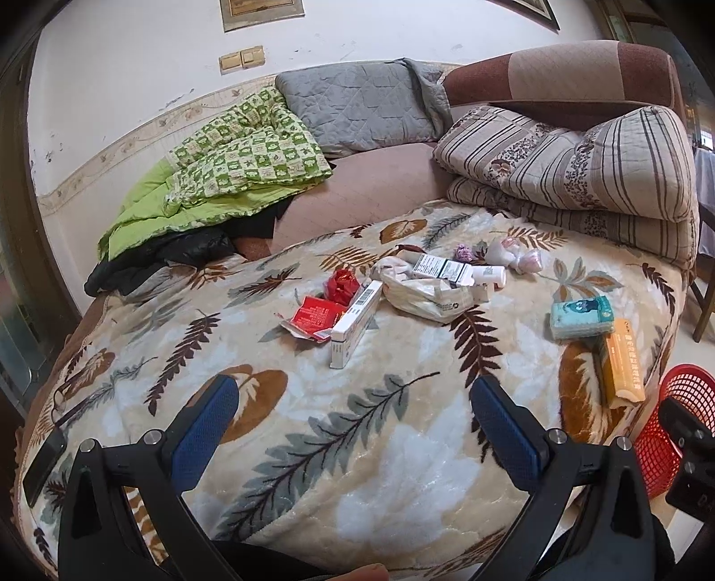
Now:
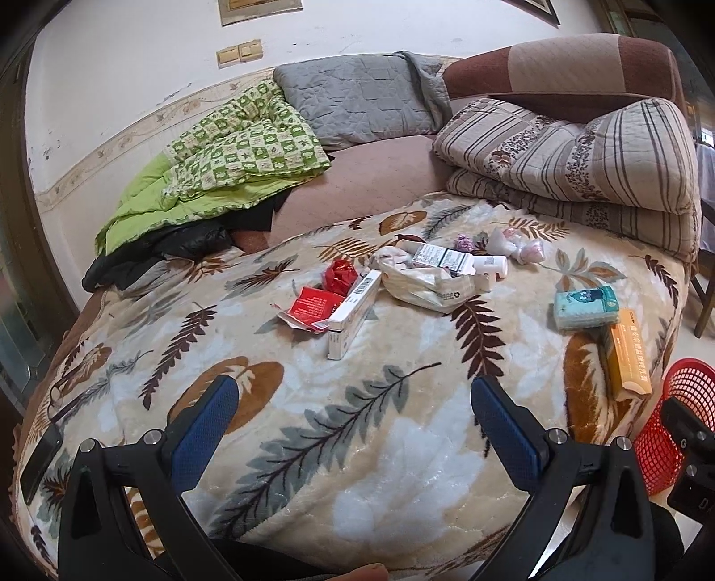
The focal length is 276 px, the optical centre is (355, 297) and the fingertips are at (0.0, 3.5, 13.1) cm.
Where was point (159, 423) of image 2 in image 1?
[162, 426]
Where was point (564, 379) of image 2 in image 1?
[558, 387]
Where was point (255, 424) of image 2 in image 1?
[261, 431]
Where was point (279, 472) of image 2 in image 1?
[285, 477]
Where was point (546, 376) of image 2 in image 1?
[541, 385]
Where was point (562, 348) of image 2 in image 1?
[558, 358]
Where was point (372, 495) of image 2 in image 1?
[373, 499]
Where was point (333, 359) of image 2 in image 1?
[336, 368]
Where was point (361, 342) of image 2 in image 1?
[362, 351]
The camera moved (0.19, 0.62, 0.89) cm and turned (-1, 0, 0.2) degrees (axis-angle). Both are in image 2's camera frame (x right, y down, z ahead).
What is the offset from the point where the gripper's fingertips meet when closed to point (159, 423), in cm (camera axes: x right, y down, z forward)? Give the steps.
Same point in image 1: (162, 426)
Lens distortion: too large to triangulate
Depth ~ 20.4 cm
Right of the camera ~ -19.9 cm
Down from the camera ~ 12.8 cm
From the fingertips = (right, down, depth) - fingertips = (-19.9, 12.8, 20.4) - (0.0, 3.5, 13.1) = (-19.9, 9.3, 7.3) cm
Between the fingers? no
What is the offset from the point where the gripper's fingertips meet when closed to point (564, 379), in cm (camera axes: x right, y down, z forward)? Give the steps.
Same point in image 1: (558, 387)
Lens distortion: too large to triangulate
Depth ~ 18.2 cm
Right of the camera ~ 18.2 cm
Down from the camera ~ 7.2 cm
From the fingertips = (right, down, depth) - fingertips = (18.2, 7.2, 18.2) - (0.0, 3.5, 13.1) = (18.2, 3.7, 5.1) cm
Between the fingers? no
